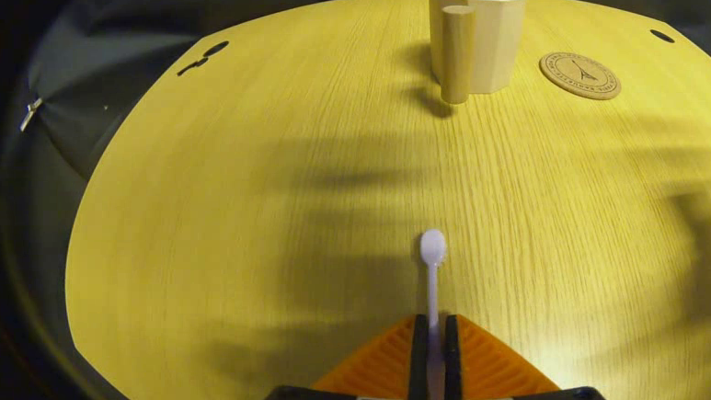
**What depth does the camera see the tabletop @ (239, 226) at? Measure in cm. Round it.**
20 cm.

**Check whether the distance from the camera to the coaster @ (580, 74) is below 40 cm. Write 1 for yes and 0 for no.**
1

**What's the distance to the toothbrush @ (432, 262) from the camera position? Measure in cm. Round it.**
15 cm.

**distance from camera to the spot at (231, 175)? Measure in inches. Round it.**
9 in.

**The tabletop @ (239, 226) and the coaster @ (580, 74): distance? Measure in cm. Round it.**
34 cm.

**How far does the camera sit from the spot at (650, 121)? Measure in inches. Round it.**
6 in.

